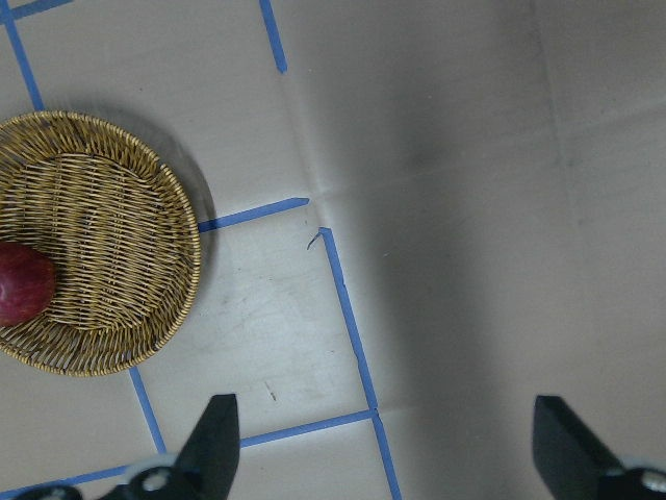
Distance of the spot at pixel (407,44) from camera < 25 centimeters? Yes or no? No.
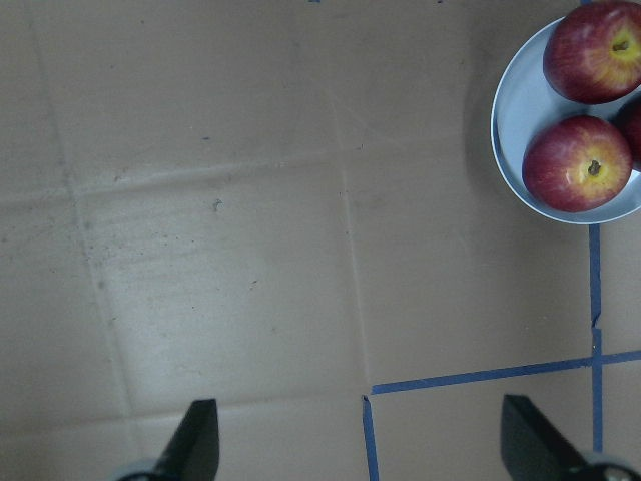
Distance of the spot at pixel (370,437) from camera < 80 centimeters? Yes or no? Yes.
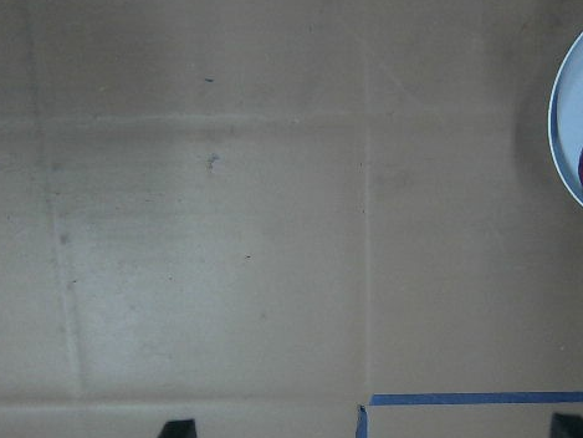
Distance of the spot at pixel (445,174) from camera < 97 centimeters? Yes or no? Yes.
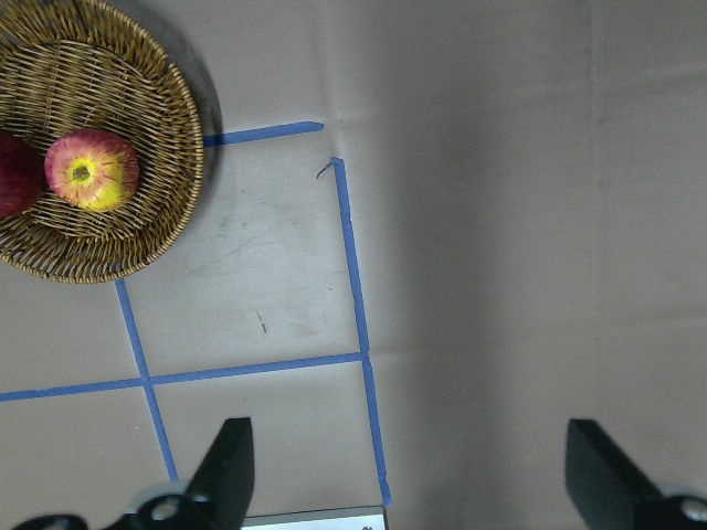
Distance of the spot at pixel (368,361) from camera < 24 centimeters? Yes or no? No.
